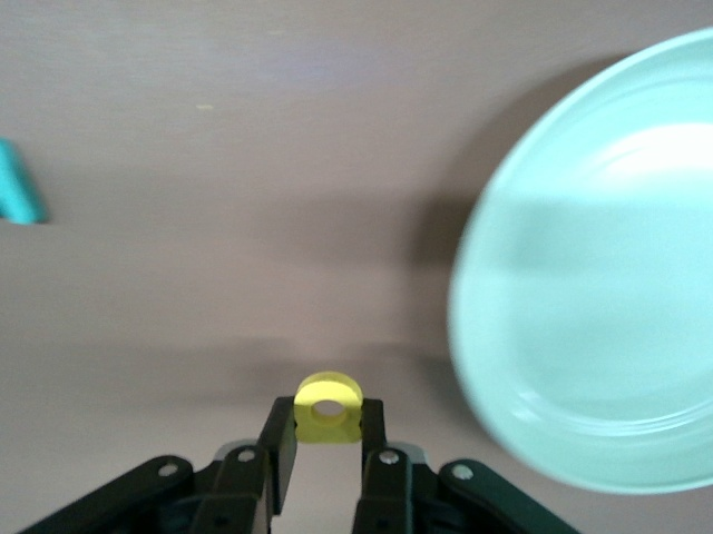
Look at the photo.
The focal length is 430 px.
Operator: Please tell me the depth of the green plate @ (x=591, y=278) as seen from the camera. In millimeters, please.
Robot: The green plate @ (x=591, y=278) sits about 193 millimeters away.
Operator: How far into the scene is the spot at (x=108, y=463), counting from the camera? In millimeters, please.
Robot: The depth is 218 millimeters.
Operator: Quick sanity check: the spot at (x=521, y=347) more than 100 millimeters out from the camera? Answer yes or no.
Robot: yes
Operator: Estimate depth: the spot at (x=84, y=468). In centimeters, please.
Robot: 21.8 centimeters or so.
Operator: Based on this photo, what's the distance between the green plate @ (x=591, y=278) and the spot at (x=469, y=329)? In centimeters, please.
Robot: Roughly 6.3 centimeters.
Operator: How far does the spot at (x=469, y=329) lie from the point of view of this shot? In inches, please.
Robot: About 7.1 inches.
